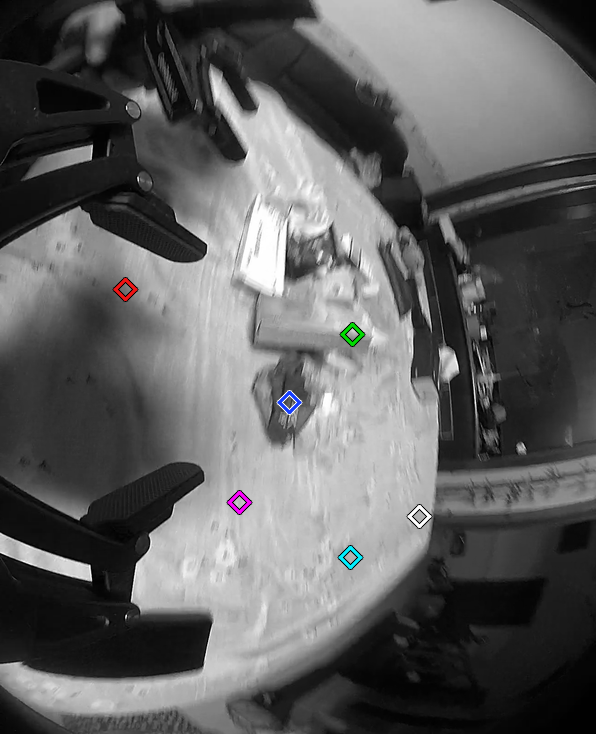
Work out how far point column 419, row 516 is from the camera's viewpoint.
52.3 cm
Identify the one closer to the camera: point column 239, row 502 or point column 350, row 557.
point column 239, row 502
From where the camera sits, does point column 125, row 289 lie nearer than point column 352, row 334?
yes
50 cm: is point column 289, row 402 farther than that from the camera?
no
